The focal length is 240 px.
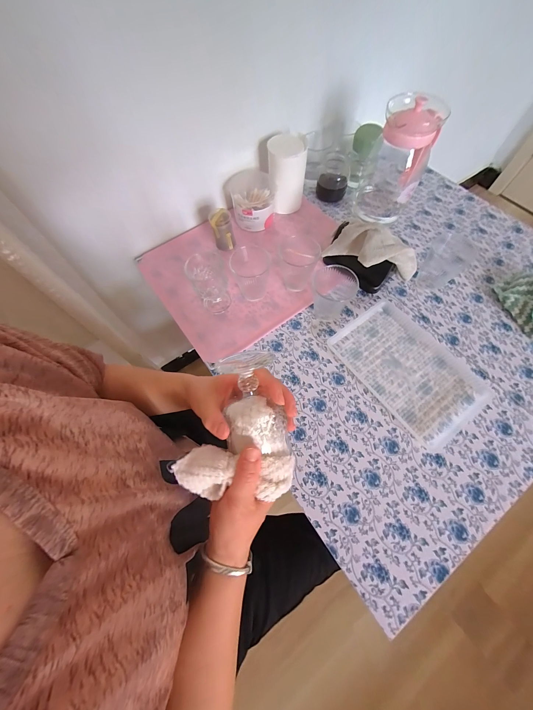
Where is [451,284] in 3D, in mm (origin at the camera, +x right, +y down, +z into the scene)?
(387, -147, 513)

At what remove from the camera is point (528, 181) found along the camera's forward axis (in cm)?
134.6

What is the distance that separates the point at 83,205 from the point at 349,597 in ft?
3.976

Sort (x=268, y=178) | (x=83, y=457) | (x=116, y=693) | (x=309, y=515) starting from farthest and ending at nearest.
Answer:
(x=268, y=178), (x=309, y=515), (x=83, y=457), (x=116, y=693)

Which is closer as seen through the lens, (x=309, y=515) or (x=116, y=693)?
(x=116, y=693)

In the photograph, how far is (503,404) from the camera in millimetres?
416

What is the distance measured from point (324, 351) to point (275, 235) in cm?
30.4

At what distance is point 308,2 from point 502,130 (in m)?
1.485

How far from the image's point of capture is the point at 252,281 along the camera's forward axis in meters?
0.533

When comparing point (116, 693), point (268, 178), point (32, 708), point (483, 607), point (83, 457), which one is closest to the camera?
point (32, 708)

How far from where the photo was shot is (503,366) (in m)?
0.443

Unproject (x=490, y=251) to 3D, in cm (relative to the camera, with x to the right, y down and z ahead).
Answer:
(50.6, -23.3, 55.2)

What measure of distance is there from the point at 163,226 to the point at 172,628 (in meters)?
0.613

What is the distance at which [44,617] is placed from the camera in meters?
0.130

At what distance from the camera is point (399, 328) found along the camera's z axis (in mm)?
477

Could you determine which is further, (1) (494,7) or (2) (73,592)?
(1) (494,7)

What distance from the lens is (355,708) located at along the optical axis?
660mm

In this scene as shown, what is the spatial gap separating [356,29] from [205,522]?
102.6cm

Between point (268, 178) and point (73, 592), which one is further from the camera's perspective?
point (268, 178)

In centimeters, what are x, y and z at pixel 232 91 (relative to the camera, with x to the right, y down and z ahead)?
(-4.9, -38.2, 35.5)

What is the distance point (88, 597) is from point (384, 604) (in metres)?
0.361

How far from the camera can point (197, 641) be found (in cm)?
21.4

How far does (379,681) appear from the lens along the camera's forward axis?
68.1 cm
